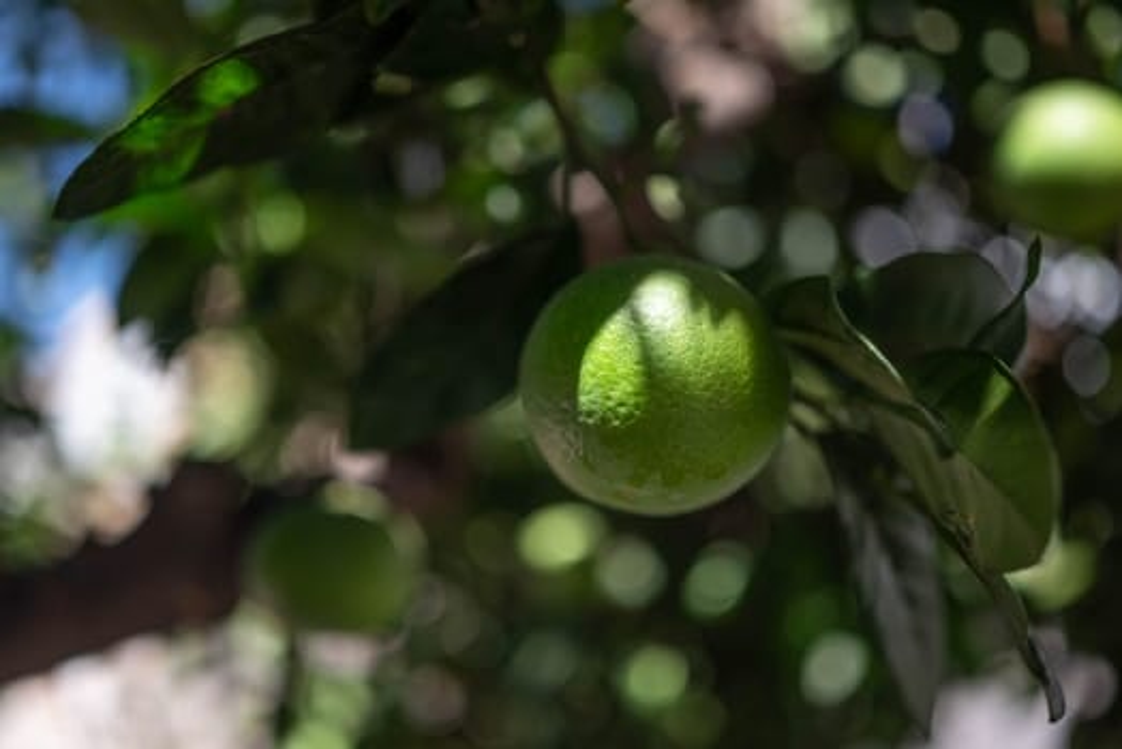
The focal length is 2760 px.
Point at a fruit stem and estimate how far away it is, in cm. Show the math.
Position in the image: (583, 159)
Edge pixels: (538, 69), (634, 247)
Size in pixels = √((634 - 538)² + (247 - 69)²) = 202 px
Physical size ≈ 4.7 cm
Depth = focal length × physical size / size in pixels = 2760 × 4.7 / 202 = 64.2 cm
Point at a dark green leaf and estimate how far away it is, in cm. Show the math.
Position in the image: (236, 110)
Edge pixels: (56, 204), (407, 20)
Size in pixels = √((407 - 56)² + (204 - 20)²) = 396 px
Physical size ≈ 8.5 cm
Depth = focal length × physical size / size in pixels = 2760 × 8.5 / 396 = 59.2 cm
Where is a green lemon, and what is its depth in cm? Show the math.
Position in the image: (654, 386)
Edge pixels: (523, 356), (784, 416)
Size in pixels = √((784 - 523)² + (416 - 356)²) = 268 px
Physical size ≈ 5.5 cm
Depth = focal length × physical size / size in pixels = 2760 × 5.5 / 268 = 56.6 cm
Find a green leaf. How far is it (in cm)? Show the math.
Position in the image: (900, 591)
Edge pixels: (872, 495), (928, 730)
Size in pixels = √((928 - 872)² + (730 - 495)²) = 242 px
Physical size ≈ 5.7 cm
Depth = focal length × physical size / size in pixels = 2760 × 5.7 / 242 = 65.0 cm
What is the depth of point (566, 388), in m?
0.572
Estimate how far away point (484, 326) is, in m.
0.667
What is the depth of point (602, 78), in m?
0.902
